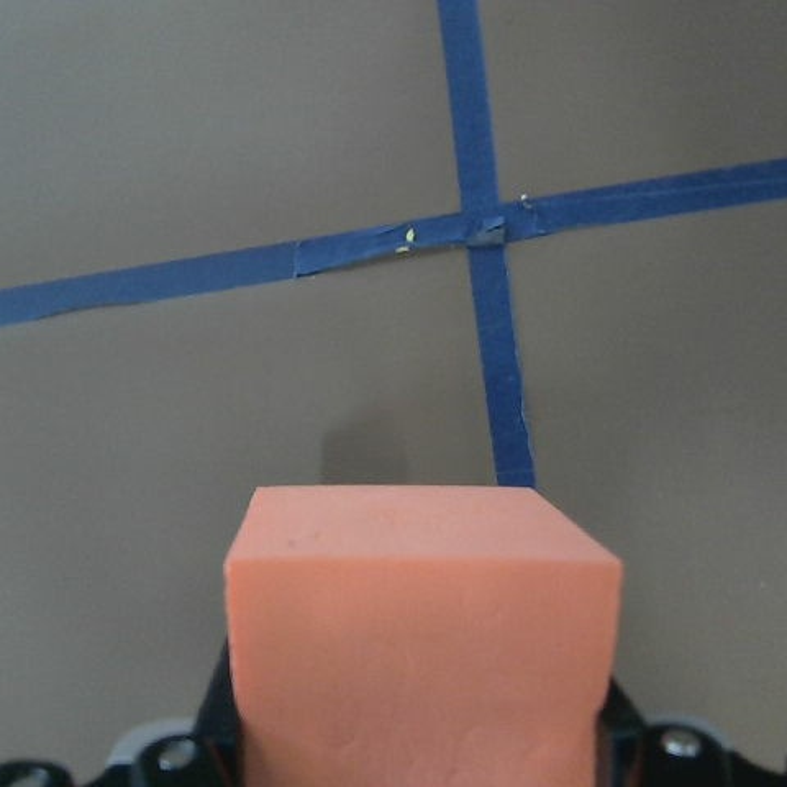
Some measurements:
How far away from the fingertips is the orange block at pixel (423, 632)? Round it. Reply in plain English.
The orange block at pixel (423, 632) is located 5 centimeters from the end effector's fingertips.
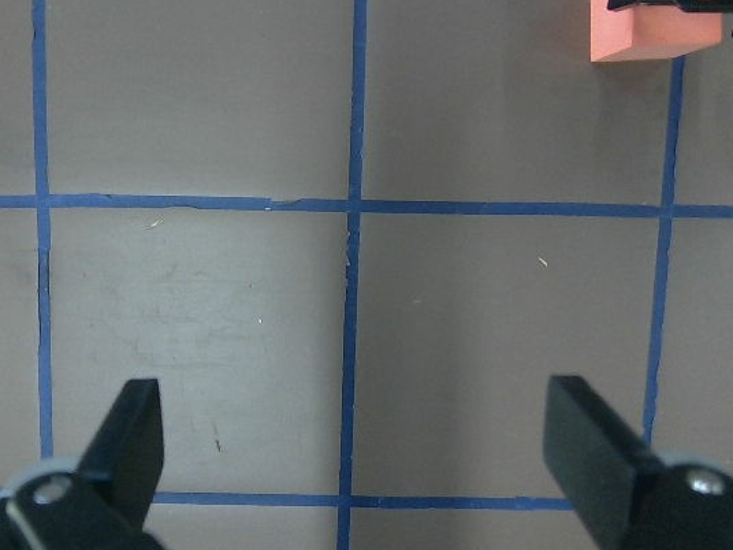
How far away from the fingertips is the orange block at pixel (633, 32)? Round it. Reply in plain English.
The orange block at pixel (633, 32) is located 37 centimeters from the end effector's fingertips.
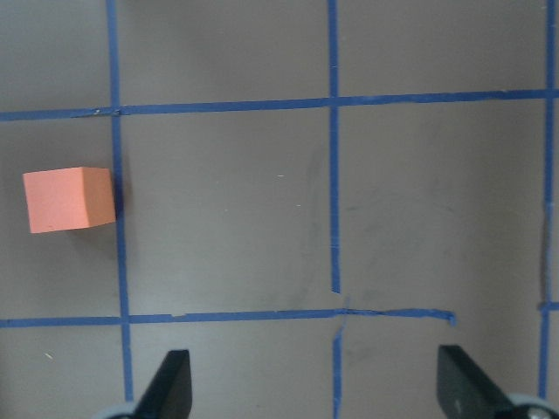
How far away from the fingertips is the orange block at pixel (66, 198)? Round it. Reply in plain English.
The orange block at pixel (66, 198) is located 33 centimeters from the end effector's fingertips.
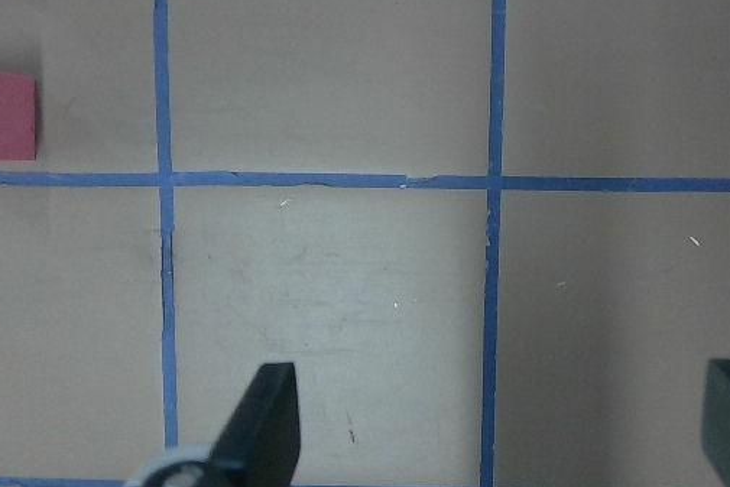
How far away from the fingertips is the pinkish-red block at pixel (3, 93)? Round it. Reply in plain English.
The pinkish-red block at pixel (3, 93) is located 45 centimeters from the end effector's fingertips.
